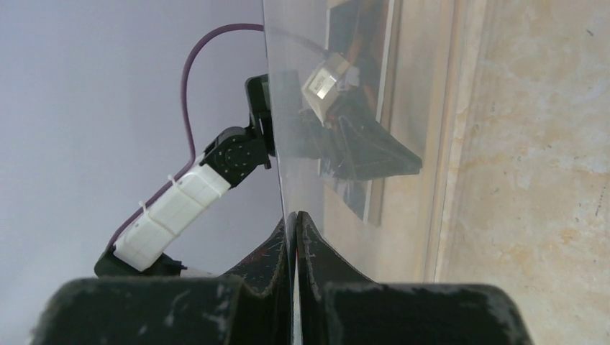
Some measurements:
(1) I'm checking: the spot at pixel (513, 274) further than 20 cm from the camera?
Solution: Yes
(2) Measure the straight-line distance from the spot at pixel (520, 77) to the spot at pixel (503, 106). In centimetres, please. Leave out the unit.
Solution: 2.9
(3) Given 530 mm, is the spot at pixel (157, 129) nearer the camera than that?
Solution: No
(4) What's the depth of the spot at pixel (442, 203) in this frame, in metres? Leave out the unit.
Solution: 0.375
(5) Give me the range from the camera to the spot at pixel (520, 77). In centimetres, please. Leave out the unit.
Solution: 27.4
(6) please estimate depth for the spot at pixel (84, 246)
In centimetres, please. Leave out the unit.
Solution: 72.8
